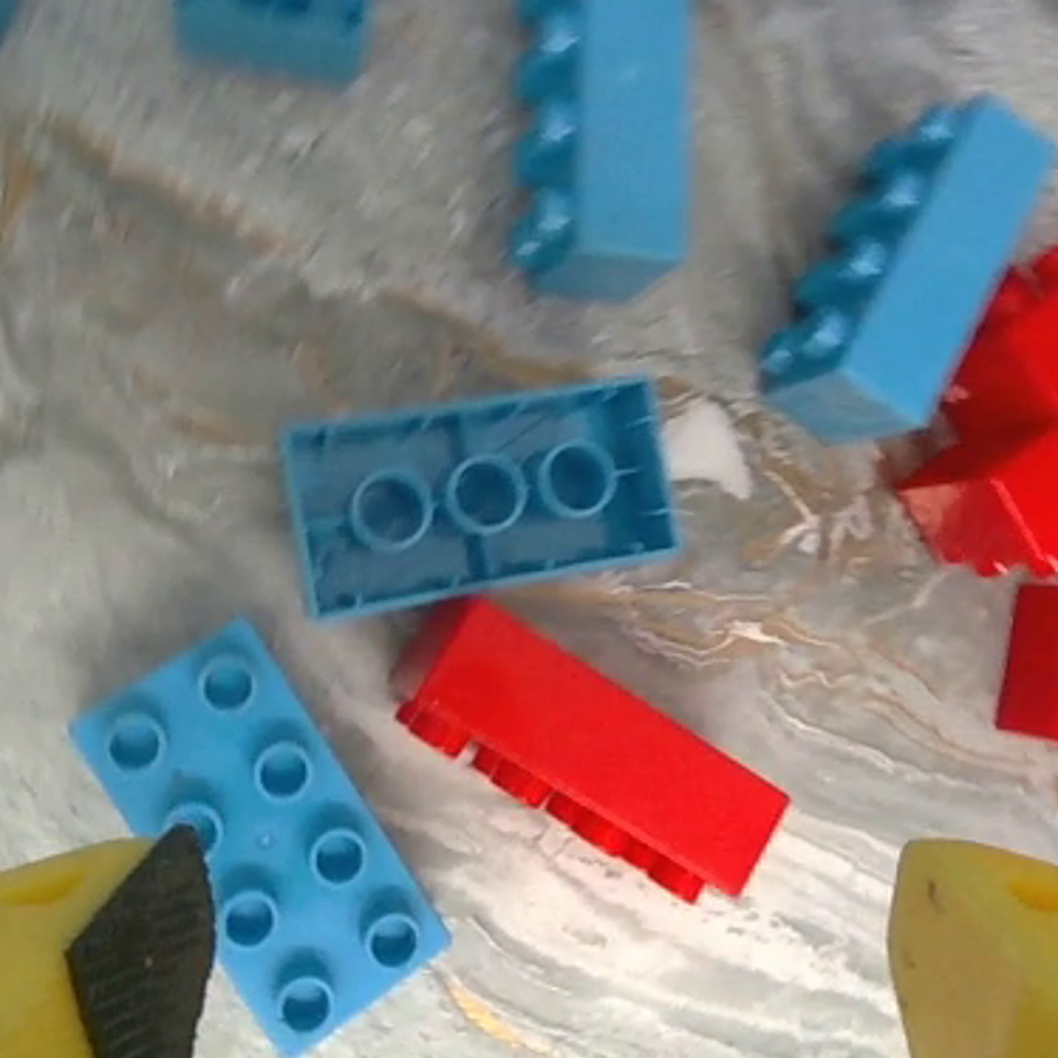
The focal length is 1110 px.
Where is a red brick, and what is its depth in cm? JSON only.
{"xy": [595, 745], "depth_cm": 17.6}
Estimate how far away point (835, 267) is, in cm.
20.7
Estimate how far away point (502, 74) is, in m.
0.214
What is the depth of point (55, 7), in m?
0.194
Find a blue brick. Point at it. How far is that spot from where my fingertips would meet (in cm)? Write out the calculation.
Where the fingertips would meet: pixel (541, 900), depth ≈ 9.3 cm
Blue brick: pixel (261, 830), depth ≈ 17.4 cm
Ahead = object depth - fingertip depth = 17.4 - 9.3 = 8.1 cm
Right of the fingertips ≈ -4.3 cm
Down from the fingertips ≈ 2.0 cm
Total distance = √(ahead² + right² + down²) = √(8.1² + (-4.3)² + 2.0²) = 9.4 cm
